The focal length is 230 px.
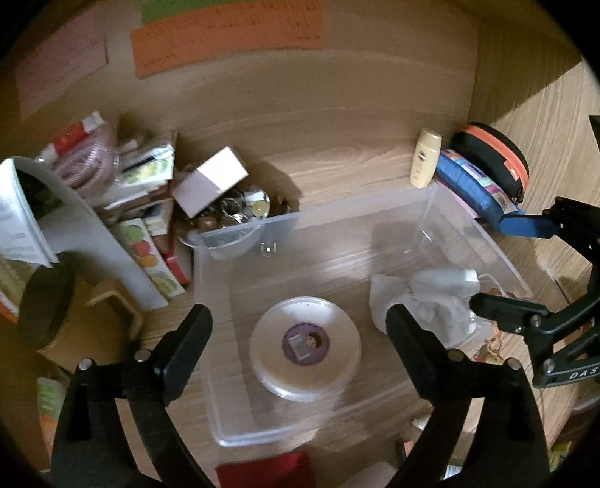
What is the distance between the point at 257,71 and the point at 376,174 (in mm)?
242

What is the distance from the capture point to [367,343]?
191 mm

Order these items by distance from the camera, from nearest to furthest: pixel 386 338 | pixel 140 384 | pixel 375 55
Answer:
pixel 140 384
pixel 386 338
pixel 375 55

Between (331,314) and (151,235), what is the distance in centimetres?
16.0

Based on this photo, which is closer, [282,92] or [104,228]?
[104,228]

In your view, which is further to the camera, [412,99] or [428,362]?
[412,99]

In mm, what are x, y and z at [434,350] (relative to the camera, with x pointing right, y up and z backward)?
(51, -41, -72)

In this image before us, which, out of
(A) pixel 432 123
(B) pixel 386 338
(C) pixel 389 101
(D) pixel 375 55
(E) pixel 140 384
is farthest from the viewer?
(A) pixel 432 123

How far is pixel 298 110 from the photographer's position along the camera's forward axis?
246 mm

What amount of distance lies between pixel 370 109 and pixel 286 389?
32.7 centimetres

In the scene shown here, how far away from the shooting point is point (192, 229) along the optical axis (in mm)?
211

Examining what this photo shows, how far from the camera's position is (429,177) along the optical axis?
1.087 feet

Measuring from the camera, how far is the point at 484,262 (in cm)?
17.6

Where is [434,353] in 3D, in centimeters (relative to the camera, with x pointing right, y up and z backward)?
(5.1, -4.1, -7.0)

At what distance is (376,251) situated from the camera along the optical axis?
26.2 centimetres

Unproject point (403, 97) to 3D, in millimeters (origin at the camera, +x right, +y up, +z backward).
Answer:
(151, 214, -268)

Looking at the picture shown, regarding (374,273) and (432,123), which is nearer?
(374,273)

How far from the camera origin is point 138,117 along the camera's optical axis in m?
0.178

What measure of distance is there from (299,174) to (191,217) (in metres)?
0.159

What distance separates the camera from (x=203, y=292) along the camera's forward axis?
0.496 ft

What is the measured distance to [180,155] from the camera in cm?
23.0

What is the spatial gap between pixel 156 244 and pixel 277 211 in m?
0.141

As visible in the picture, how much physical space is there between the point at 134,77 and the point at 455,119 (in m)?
0.496
